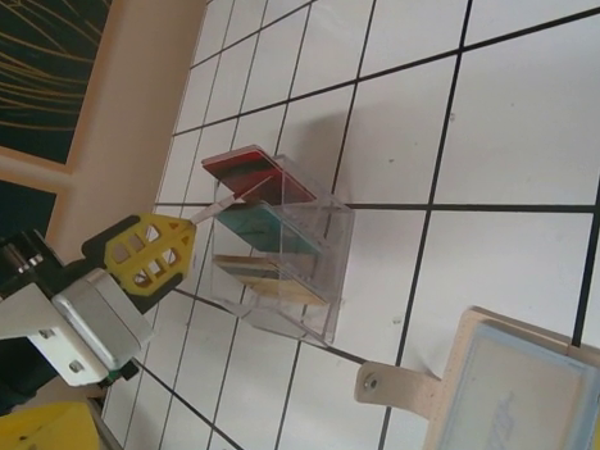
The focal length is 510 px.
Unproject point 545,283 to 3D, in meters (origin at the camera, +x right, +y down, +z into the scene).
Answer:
(0.114, 0.027, 0.226)

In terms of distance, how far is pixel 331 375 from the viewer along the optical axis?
1.088ft

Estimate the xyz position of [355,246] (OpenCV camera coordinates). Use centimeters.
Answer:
(3.8, 1.5, 34.3)

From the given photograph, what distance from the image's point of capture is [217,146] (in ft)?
1.925

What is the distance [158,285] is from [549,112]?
0.760 ft

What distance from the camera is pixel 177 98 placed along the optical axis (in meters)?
0.785

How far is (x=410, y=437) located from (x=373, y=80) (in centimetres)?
24.6

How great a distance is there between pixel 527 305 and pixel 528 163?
7.2 cm

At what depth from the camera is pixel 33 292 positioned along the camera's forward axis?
221mm

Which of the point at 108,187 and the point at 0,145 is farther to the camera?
the point at 108,187

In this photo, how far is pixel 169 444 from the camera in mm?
501

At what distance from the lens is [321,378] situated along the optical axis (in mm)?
339

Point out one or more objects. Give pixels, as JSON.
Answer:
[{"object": "clear tray", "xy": [309, 260]}]

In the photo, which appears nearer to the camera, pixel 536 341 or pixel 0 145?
pixel 536 341

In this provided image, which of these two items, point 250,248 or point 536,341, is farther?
point 250,248

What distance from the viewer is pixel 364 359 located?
31.1 cm

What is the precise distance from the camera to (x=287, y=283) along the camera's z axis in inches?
13.27

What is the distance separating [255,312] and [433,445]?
203 millimetres
